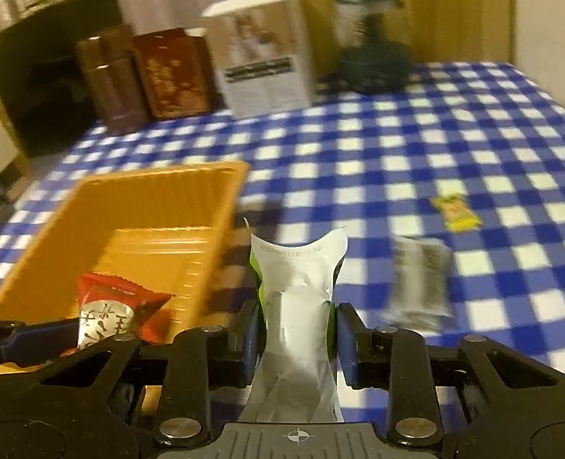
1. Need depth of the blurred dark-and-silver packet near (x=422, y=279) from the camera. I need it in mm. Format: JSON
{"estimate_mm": 289}
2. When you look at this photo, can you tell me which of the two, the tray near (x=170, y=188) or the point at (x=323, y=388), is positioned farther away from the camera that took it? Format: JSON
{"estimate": "tray near (x=170, y=188)"}
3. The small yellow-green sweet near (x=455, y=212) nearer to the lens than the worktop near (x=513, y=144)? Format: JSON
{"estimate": true}
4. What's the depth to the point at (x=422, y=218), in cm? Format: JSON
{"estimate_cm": 37.3}
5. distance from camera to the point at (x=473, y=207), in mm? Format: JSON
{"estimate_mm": 368}
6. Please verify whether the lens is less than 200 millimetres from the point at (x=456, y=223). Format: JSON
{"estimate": false}
